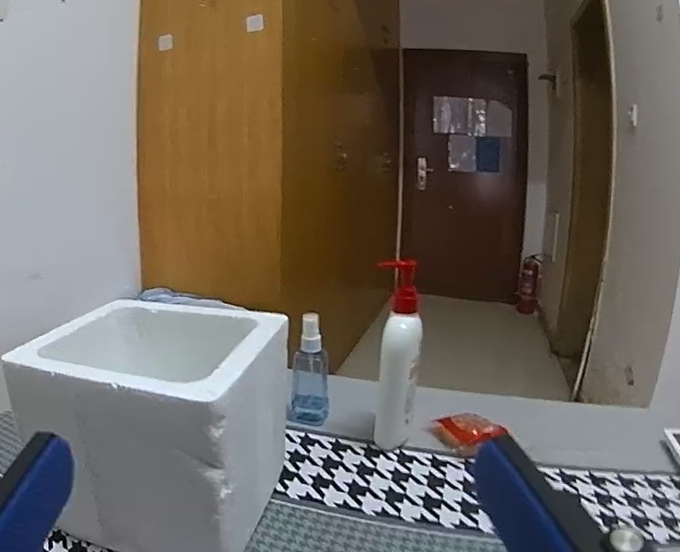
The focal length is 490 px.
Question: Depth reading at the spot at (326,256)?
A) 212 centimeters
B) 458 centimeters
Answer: A

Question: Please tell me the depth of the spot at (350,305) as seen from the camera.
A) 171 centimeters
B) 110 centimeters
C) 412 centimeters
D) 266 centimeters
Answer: D

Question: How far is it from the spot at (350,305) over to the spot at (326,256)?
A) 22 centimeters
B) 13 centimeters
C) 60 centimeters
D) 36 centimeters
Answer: C

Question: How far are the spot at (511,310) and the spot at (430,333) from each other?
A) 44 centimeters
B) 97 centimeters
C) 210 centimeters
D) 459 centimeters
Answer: B

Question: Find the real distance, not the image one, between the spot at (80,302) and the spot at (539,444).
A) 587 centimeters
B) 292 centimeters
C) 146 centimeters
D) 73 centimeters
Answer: C

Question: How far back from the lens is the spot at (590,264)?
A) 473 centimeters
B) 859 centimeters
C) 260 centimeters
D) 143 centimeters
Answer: C

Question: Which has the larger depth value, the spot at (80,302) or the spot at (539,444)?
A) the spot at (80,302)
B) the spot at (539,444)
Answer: A

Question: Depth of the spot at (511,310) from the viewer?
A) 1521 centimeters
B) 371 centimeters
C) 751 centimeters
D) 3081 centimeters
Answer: B

